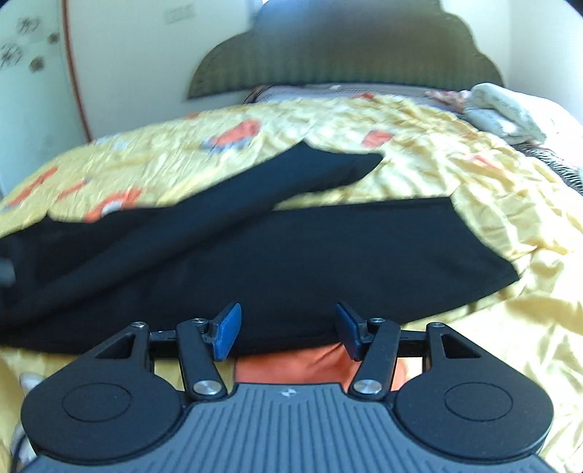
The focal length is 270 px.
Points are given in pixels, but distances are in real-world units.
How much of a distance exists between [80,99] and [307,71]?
1.430 meters

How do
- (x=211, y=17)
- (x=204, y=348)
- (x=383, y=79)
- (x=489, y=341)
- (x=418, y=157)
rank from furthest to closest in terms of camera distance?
(x=383, y=79) → (x=211, y=17) → (x=418, y=157) → (x=489, y=341) → (x=204, y=348)

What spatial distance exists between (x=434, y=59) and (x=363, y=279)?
173.0 centimetres

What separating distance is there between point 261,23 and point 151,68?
66.1 centimetres

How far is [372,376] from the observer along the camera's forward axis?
60 mm

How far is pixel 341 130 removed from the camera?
19.82 inches

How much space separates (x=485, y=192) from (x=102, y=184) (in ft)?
2.090

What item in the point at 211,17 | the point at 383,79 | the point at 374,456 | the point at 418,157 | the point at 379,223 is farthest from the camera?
the point at 383,79

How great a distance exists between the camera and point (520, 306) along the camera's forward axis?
16.1cm

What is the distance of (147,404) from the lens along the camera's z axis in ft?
0.150

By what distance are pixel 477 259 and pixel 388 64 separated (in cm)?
150.6

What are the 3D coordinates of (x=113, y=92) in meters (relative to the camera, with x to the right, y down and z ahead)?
(-1.064, -0.915, 1.187)

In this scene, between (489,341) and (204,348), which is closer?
(204,348)

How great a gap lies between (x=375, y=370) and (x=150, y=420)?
5.5cm

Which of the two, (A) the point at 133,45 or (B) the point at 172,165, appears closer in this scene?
(B) the point at 172,165

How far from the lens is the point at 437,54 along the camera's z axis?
1.164 m

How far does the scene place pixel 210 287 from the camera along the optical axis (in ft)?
0.623

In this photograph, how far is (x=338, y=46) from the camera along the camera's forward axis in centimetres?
115.8

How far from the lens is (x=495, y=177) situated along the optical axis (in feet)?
1.078

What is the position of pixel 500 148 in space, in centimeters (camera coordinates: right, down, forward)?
(49.6, -22.5, 46.7)

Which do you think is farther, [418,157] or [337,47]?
[337,47]

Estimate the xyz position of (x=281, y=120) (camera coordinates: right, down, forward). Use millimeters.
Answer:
(-20, -290, 589)

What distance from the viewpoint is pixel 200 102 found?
52.19 inches
